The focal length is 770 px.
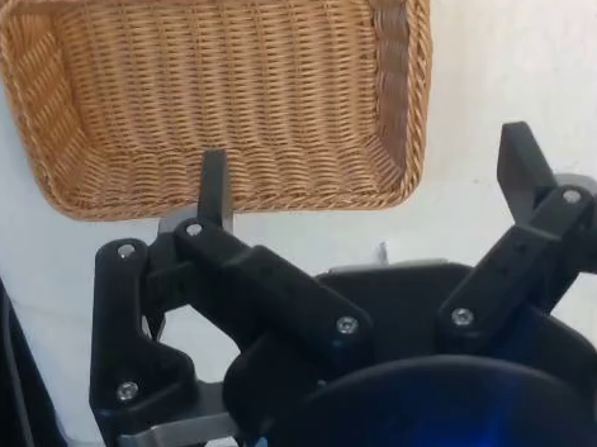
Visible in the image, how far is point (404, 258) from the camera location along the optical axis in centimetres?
72.6

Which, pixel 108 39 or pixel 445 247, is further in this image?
pixel 445 247

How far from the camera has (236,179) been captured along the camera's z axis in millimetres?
625

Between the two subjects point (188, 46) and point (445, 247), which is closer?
point (188, 46)

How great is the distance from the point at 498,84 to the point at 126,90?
0.954 ft

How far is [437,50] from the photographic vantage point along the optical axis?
0.600 m

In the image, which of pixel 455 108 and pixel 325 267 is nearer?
pixel 455 108

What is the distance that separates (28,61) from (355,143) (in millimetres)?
258

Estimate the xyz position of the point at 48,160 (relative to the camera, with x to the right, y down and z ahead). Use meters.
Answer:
(-0.190, -0.048, 0.584)

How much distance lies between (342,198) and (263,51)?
0.128 metres

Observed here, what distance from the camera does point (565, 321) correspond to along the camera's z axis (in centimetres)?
77.7

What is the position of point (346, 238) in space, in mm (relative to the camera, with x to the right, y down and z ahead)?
(44, 14, 712)

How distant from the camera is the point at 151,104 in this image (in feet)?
2.002

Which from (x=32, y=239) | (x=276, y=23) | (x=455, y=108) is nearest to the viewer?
(x=276, y=23)

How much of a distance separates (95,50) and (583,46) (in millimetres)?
366

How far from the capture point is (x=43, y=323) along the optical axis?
776 millimetres

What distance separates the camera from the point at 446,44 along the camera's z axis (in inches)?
23.51

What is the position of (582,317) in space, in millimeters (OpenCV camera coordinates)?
(280, 93, 774)

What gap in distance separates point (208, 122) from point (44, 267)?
237 millimetres

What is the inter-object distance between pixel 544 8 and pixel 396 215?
0.209 m

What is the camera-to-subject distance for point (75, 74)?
593mm

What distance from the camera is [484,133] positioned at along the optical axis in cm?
64.5

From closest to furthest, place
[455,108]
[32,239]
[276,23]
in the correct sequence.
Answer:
[276,23]
[455,108]
[32,239]
